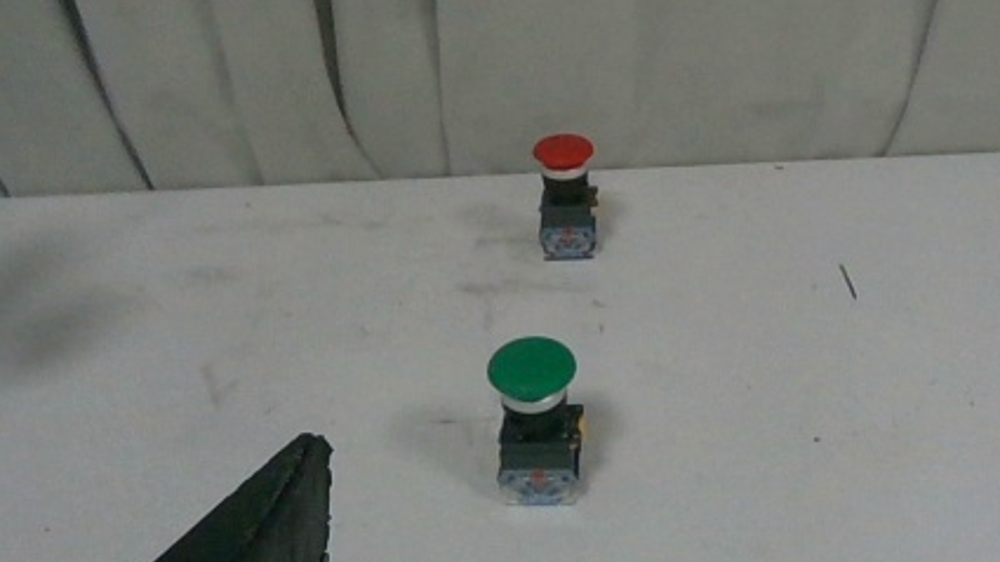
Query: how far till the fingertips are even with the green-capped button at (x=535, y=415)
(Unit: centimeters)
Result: Something like 23.0 centimeters.
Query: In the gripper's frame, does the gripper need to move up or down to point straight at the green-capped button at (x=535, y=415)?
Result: It's down.
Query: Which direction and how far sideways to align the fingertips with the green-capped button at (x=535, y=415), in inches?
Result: Close to 1.5 inches to the left.
